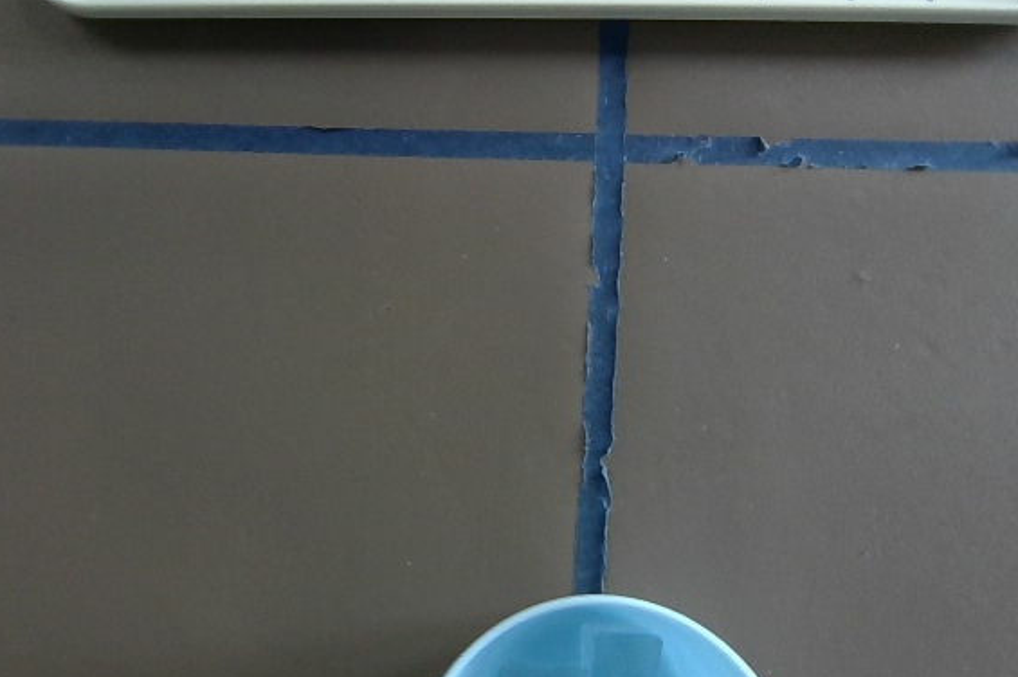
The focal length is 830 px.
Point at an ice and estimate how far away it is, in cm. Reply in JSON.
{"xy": [626, 658], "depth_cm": 23.4}
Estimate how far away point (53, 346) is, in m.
0.278
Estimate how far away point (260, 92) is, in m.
0.288
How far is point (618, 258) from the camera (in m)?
0.267
